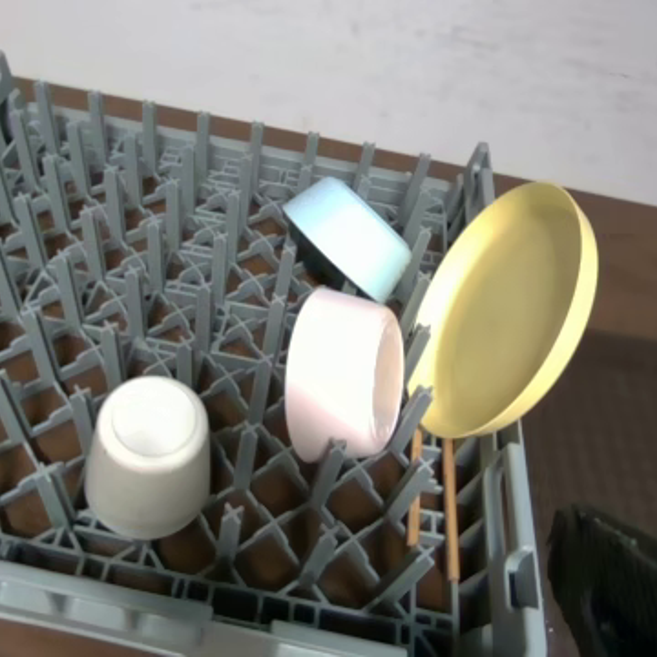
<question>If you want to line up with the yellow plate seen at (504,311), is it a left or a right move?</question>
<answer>right</answer>
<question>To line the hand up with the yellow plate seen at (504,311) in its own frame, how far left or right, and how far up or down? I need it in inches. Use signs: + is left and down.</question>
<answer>[-6.7, 4.0]</answer>
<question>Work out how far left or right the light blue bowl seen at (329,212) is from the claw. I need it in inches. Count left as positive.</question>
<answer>-2.0</answer>
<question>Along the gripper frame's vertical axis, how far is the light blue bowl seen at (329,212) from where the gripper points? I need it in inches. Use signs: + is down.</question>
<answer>1.8</answer>
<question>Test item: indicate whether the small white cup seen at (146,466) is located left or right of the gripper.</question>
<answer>left</answer>
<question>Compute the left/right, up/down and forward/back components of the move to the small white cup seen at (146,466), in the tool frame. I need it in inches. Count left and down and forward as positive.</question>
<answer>[2.3, 4.7, 6.5]</answer>
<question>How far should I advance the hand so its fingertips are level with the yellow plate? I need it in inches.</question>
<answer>12.3</answer>
